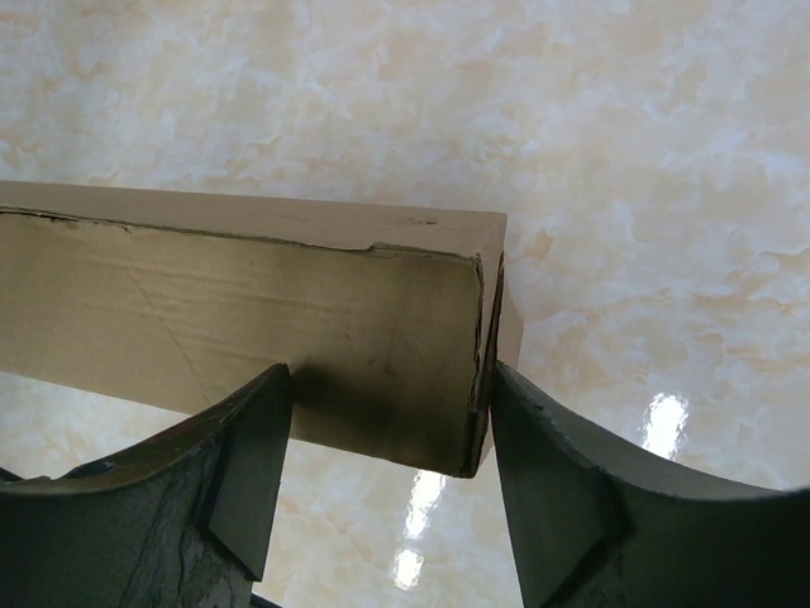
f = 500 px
What is the separation between the fingertips and the plain brown corrugated cardboard box at (x=144, y=297)?
It measures 8.3 cm.
